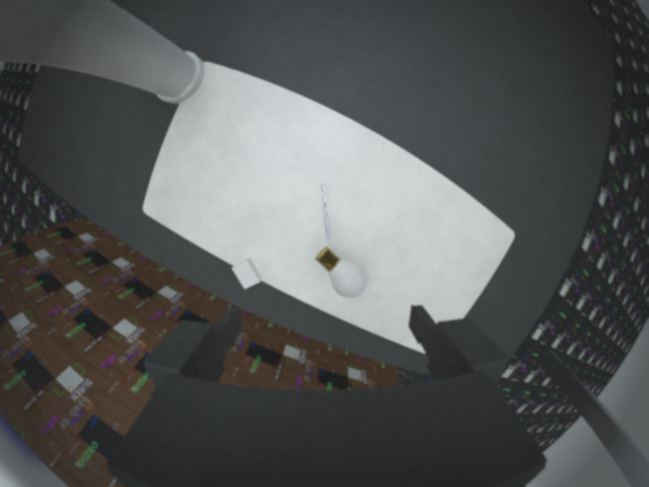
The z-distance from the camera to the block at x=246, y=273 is 37.3 cm.
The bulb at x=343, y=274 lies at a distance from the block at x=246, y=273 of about 14.9 cm.
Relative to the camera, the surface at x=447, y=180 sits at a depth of 34.1 cm.
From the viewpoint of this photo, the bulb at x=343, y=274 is 33.6 cm away.
